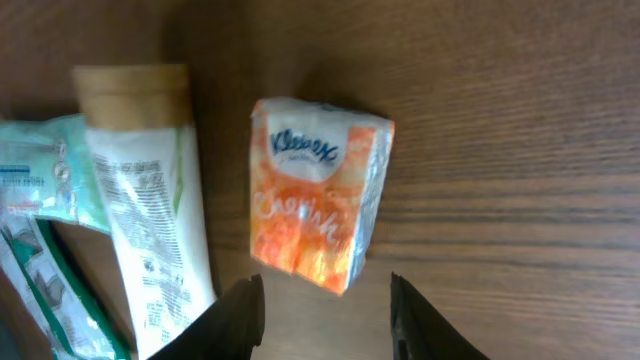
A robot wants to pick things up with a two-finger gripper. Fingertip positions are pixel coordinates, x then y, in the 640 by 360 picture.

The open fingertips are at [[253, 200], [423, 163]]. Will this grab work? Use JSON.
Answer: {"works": true}

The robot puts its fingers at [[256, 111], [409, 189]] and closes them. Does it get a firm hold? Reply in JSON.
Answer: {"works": true}

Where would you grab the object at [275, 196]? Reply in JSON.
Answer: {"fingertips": [[247, 170], [418, 215]]}

